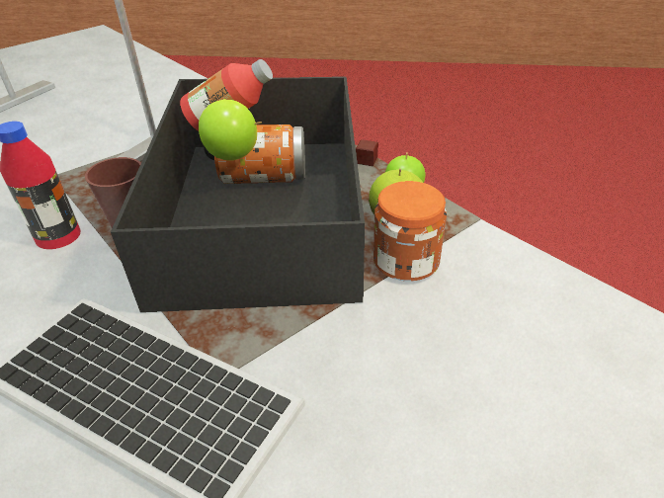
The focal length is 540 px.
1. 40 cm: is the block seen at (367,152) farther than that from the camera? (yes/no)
Yes
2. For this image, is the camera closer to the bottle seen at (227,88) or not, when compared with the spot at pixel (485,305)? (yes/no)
No
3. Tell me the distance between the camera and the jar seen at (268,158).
Roughly 78.1 cm
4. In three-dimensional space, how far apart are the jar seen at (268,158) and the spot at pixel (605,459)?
Roughly 55.8 cm
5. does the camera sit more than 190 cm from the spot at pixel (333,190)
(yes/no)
No
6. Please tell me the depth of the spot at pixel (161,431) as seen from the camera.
Roughly 50.8 cm
